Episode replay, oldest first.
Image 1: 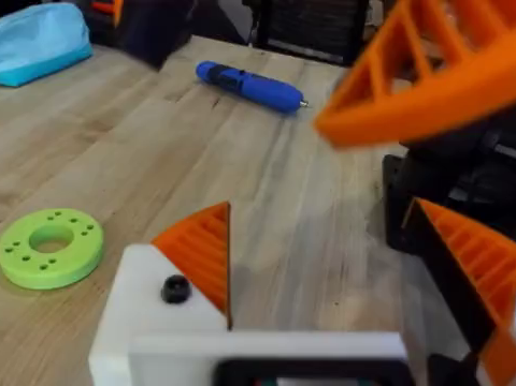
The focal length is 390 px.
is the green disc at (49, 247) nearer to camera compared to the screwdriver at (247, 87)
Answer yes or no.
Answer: Yes
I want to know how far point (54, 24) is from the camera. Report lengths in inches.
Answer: 25.4 inches
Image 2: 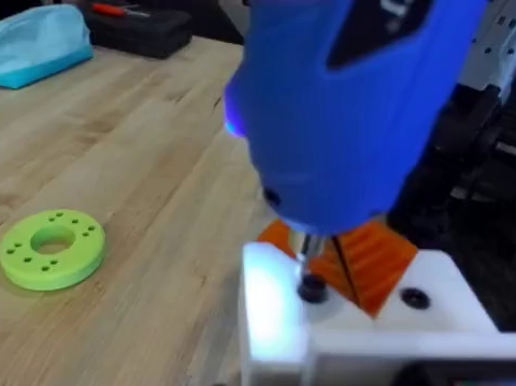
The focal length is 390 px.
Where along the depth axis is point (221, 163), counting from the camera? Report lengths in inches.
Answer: 20.3 inches
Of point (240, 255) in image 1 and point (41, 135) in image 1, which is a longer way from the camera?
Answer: Point (41, 135) in image 1
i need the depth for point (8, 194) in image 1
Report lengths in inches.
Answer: 15.6 inches
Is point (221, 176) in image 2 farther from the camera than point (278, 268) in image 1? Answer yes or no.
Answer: Yes
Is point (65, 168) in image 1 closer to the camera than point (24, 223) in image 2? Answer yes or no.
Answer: No
